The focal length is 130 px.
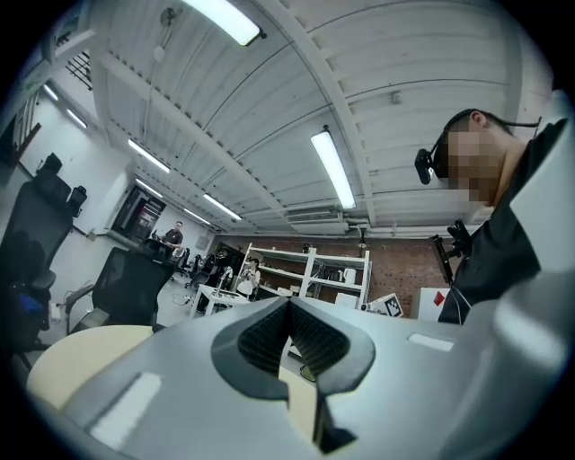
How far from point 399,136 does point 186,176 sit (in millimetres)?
4608

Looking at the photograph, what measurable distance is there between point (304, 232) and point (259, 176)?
1.773 m

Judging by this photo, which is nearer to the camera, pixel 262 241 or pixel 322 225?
pixel 322 225

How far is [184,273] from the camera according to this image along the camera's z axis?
4.852 m

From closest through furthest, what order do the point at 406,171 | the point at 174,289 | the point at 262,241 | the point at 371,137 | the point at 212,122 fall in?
the point at 371,137 < the point at 406,171 < the point at 212,122 < the point at 174,289 < the point at 262,241

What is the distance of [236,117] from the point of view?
4.860 feet

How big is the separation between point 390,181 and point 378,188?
8.61 inches

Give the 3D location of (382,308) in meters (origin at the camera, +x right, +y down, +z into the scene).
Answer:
(0.264, 0.216, 0.296)

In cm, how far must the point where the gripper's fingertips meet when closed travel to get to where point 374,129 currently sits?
186.3

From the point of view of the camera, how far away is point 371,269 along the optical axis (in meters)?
2.358

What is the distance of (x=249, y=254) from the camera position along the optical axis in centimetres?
401.6

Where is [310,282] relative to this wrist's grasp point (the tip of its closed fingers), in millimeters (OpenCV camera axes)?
(446, 927, 2302)

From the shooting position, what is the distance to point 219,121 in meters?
1.570

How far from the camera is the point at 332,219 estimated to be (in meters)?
2.579

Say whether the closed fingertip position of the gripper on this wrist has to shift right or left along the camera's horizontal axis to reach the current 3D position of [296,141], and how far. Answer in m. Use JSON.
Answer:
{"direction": "right", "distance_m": 0.128}

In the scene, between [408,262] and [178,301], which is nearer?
[408,262]

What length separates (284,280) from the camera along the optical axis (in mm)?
3257

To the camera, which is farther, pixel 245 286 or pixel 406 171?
pixel 245 286

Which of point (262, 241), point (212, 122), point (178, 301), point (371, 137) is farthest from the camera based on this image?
point (262, 241)

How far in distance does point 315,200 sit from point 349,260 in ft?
4.358

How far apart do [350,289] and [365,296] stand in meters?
0.384

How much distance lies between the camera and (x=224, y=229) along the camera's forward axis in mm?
5454

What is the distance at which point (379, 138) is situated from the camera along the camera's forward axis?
4.040 ft

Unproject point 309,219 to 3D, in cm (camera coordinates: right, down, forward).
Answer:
(50.6, -22.0, 289.1)

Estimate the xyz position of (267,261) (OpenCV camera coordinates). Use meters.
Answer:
(-0.556, 0.957, 3.977)

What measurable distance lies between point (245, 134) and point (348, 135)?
1.410 metres

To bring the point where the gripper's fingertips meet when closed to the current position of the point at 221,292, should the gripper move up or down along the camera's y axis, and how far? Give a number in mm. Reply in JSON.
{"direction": "down", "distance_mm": 941}
